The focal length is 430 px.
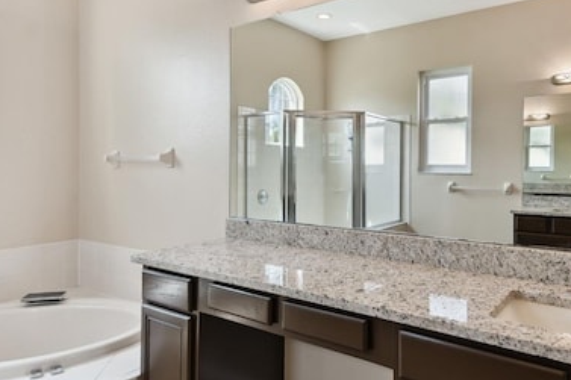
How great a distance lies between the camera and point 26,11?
3143 millimetres

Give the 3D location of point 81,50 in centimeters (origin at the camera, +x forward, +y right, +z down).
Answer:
(339, -155, -108)

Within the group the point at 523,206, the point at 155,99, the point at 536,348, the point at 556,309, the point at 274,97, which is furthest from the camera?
the point at 155,99

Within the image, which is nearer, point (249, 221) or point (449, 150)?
point (449, 150)

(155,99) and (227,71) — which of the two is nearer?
(227,71)

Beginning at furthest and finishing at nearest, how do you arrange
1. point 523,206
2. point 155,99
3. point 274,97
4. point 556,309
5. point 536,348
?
point 155,99
point 274,97
point 523,206
point 556,309
point 536,348

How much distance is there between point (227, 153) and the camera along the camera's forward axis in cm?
242

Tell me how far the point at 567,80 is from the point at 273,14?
1.41 metres

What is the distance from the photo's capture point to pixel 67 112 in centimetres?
340

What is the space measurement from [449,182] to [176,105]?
1.75m

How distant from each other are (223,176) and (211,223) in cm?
29

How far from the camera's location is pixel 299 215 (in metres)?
2.19

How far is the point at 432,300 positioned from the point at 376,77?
41.4 inches

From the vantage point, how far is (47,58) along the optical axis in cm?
326

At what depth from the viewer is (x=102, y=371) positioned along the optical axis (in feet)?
7.10

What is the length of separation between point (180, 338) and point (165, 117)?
1.44 meters

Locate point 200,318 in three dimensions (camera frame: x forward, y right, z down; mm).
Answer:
(1848, -344, 532)

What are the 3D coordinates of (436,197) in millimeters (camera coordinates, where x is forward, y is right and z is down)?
(1728, 633, 30)

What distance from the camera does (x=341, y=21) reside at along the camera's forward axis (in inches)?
77.6

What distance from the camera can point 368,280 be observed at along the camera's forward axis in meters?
1.50

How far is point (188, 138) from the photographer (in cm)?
265

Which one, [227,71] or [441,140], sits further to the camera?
[227,71]

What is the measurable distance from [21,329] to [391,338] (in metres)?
2.58
